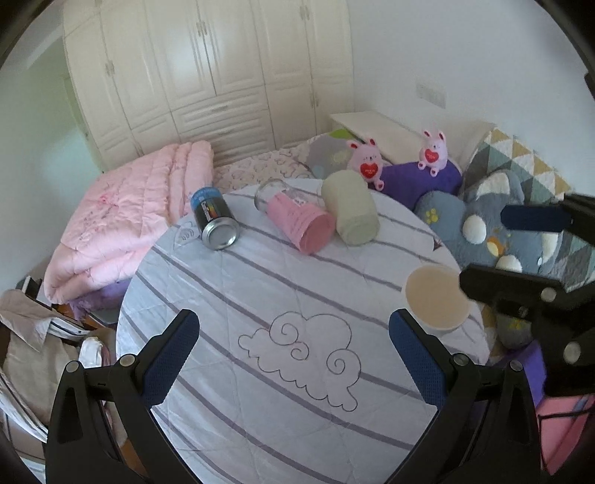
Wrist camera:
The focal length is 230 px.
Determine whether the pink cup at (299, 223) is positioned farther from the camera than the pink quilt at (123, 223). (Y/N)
N
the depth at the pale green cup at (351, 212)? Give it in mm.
307 mm or so.
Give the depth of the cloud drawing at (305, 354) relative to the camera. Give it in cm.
It's roughly 23.8 cm from the lens.
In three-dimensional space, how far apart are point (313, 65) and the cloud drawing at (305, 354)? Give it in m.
Around 1.976 m.
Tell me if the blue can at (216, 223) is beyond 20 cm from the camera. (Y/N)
Y
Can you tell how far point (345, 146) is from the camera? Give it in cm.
It's 110.2 cm away.
